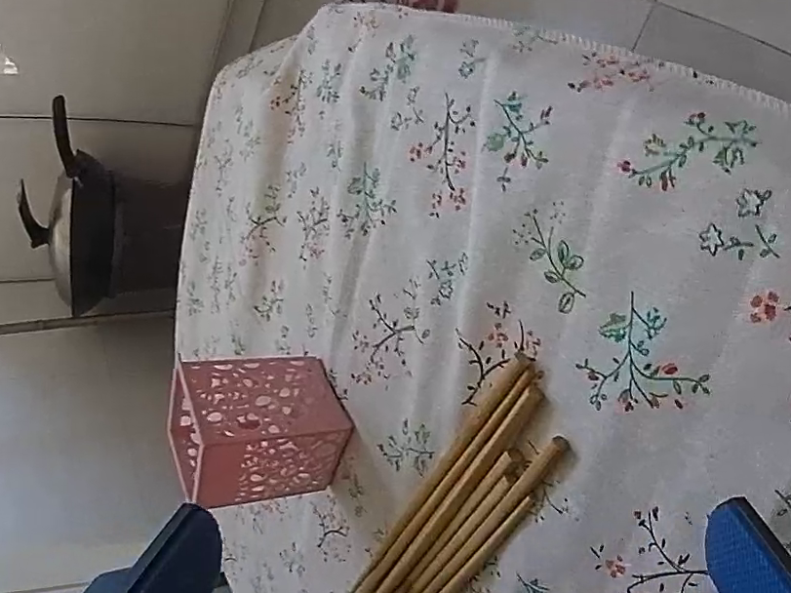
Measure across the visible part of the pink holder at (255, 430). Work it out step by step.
Real size ≈ 9.4 cm
Opposite edges: (258, 357), (262, 500)
Size in pixels = √((262 − 258)² + (500 − 357)²) = 143 px
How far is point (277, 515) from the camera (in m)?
0.49
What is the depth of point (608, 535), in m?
0.23
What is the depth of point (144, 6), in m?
0.97
